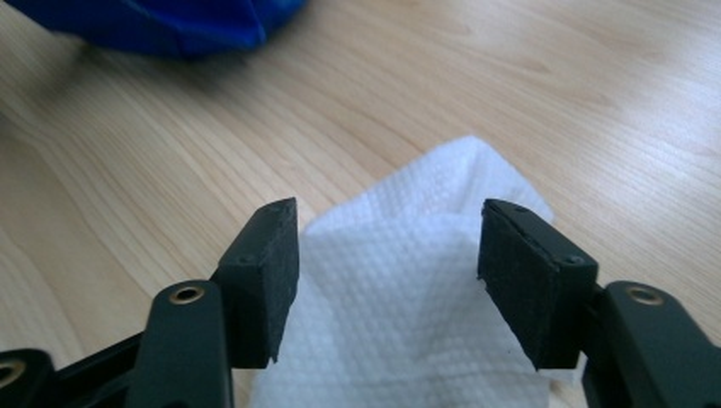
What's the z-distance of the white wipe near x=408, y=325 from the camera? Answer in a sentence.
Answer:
From the viewpoint of this photo, the white wipe near x=408, y=325 is 10.4 cm away.
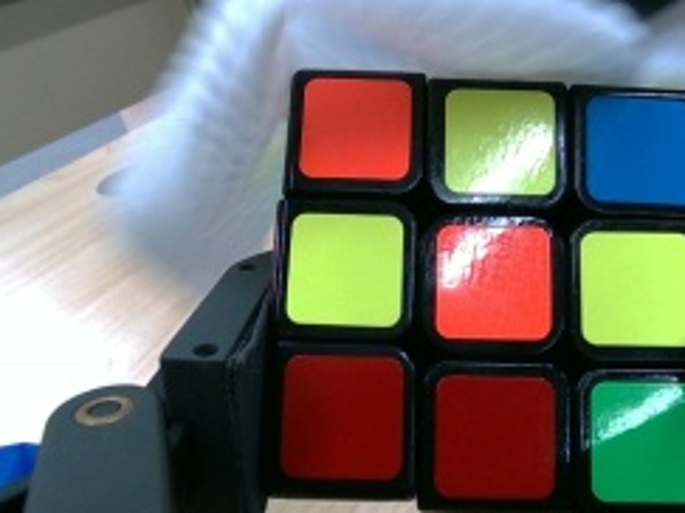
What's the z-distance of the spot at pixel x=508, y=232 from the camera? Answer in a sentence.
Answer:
From the viewpoint of this photo, the spot at pixel x=508, y=232 is 8.0 cm away.
